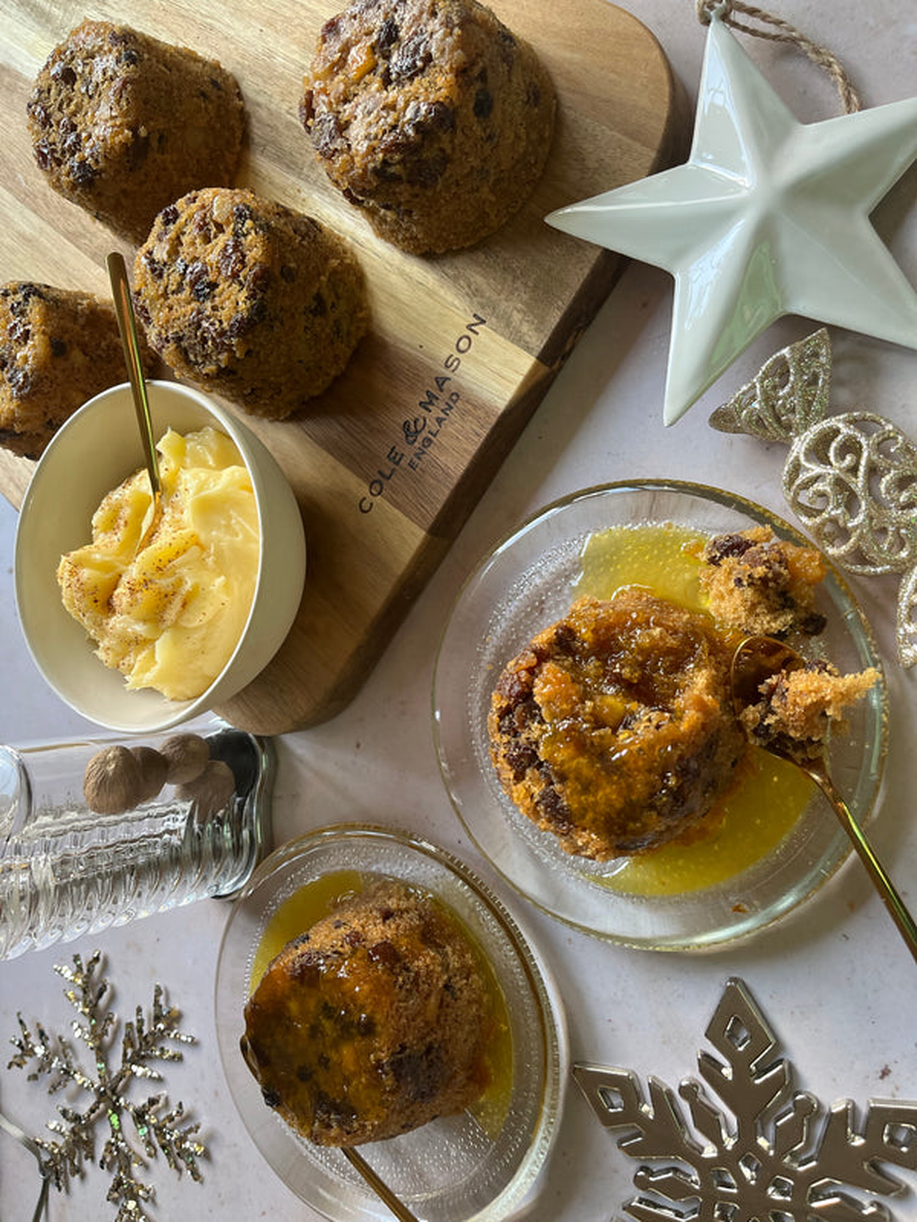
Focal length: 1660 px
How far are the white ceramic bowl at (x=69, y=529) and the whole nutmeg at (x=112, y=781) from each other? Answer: 8.4 centimeters
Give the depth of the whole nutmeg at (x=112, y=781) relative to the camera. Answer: 52.6 centimeters
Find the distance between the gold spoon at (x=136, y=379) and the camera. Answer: 51.5 centimeters
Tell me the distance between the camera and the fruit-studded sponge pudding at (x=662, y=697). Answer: 48.2 centimeters
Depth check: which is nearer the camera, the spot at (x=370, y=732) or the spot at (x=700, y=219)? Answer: The spot at (x=700, y=219)
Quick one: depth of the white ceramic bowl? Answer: 54.2 centimeters
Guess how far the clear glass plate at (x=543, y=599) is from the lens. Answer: 52.6 centimeters
